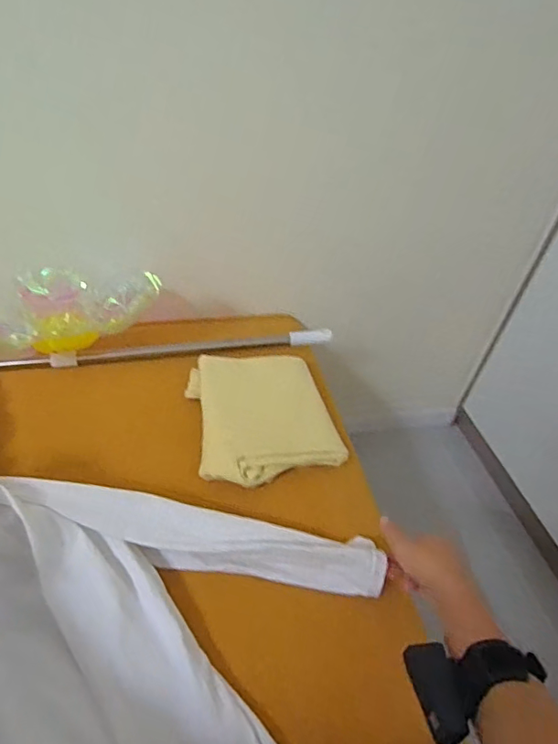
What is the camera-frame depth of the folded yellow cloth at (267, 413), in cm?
74.7
